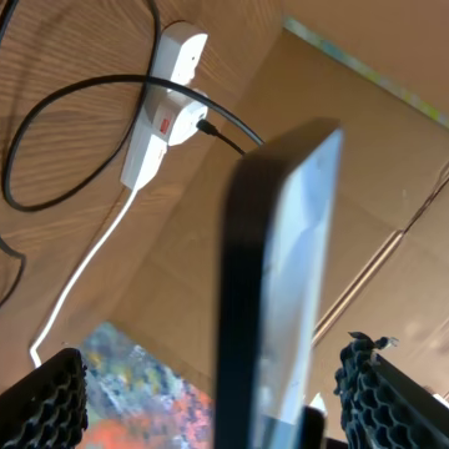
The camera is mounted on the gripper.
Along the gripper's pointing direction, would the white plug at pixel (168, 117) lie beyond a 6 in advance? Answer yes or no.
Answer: Yes
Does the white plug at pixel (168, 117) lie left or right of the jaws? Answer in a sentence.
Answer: To center on the white plug at pixel (168, 117), the arm must translate left.
